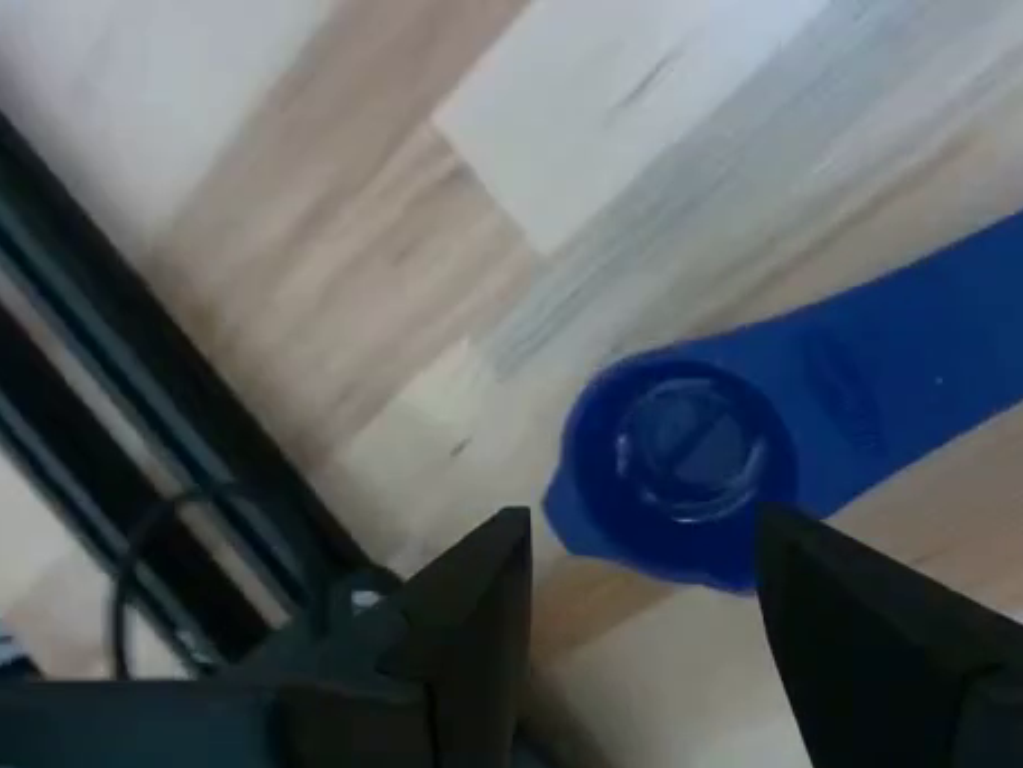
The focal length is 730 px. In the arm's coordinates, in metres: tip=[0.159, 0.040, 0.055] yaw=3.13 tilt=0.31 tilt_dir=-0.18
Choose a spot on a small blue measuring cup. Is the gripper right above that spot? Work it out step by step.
Small blue measuring cup: pixel (683, 457)
Where the gripper would land: (699, 419)
Offset right in the picture ≈ -0.004 m
Offset up in the picture ≈ -0.010 m
Picture right, in the arm's axes = (cos(yaw), sin(yaw)) = (cos(3.13), sin(3.13)) = (-1.000, 0.012)
Picture up, in the arm's axes = (-sin(yaw), cos(yaw)) = (-0.012, -1.000)
Move = offset right × picture right + offset up × picture up = -0.004 × (-1.000, 0.012) + (-0.010) × (-0.012, -1.000) = (0.004, 0.010) m
Goal = tip + move = (0.159, 0.040) + (0.004, 0.010) = (0.163, 0.050) m
Distance to move = √(0.004² + 0.010²) = 0.011 m
Lined up (within 0.02 m)? 0.011 < 0.02, so yes
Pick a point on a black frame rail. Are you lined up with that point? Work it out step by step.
Black frame rail: pixel (90, 307)
Where the gripper would land: (699, 419)
Offset right in the picture ≈ -0.175 m
Offset up in the picture ≈ 0.018 m
Picture right, in the arm's axes = (cos(yaw), sin(yaw)) = (cos(3.13), sin(3.13)) = (-1.000, 0.012)
Picture up, in the arm's axes = (-sin(yaw), cos(yaw)) = (-0.012, -1.000)
Move = offset right × picture right + offset up × picture up = -0.175 × (-1.000, 0.012) + 0.018 × (-0.012, -1.000) = (0.175, -0.020) m
Goal = tip + move = (0.159, 0.040) + (0.175, -0.020) = (0.334, 0.020) m
Distance to move = √(0.175² + (-0.020)²) = 0.176 m
Lined up (within 0.02 m)? 0.176 ≥ 0.02, so no
